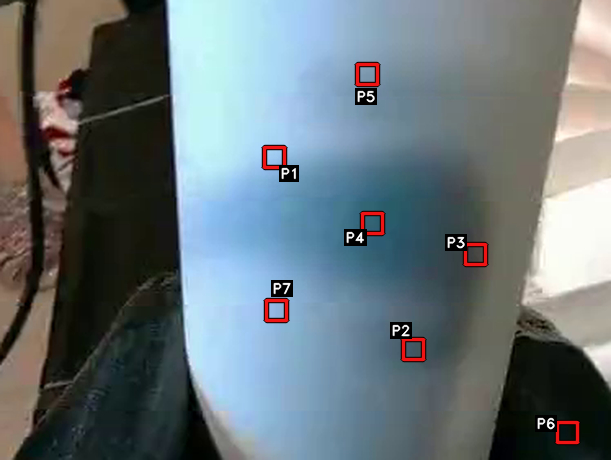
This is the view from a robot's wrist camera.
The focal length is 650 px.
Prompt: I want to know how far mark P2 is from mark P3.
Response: 0.01 m.

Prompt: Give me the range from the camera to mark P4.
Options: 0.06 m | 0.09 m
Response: 0.06 m

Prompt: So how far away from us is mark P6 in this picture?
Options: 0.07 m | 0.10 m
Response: 0.07 m

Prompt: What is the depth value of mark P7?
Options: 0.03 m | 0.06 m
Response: 0.06 m

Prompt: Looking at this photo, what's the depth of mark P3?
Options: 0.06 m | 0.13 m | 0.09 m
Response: 0.06 m

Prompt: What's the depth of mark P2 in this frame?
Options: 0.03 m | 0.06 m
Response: 0.06 m

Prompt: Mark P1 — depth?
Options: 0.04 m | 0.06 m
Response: 0.06 m

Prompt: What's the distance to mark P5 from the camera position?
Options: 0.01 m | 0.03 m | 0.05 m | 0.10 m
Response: 0.05 m

